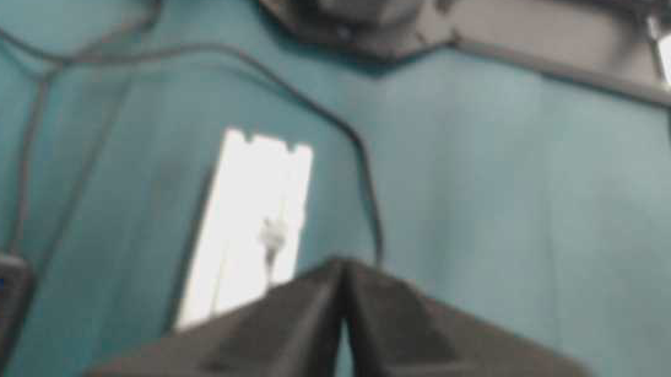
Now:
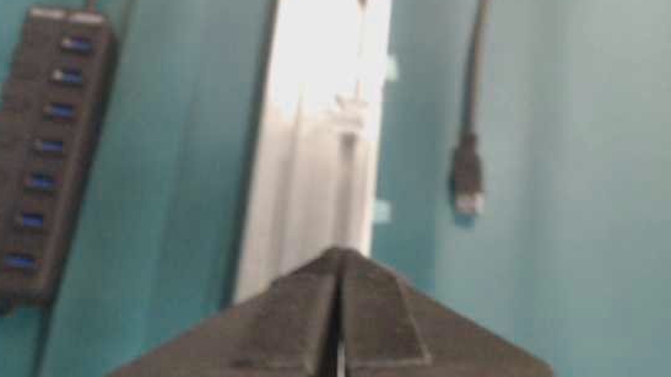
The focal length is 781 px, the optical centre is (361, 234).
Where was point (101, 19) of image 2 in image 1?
[22, 260]
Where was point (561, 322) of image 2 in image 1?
out of view
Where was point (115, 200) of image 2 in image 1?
out of view
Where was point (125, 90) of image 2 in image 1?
[36, 329]
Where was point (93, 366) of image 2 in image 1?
out of view
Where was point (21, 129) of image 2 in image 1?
out of view
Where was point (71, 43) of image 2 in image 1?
out of view
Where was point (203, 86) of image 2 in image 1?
[112, 331]
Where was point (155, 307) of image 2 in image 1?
out of view
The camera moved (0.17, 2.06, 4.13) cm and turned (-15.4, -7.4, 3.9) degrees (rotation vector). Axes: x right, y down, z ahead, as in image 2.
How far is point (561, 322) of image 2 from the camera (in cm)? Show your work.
Match in image 1: out of view, so can't triangulate
Depth ~ 40.0 cm
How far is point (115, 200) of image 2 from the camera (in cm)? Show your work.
Match in image 1: out of view, so can't triangulate
Depth ~ 39.8 cm
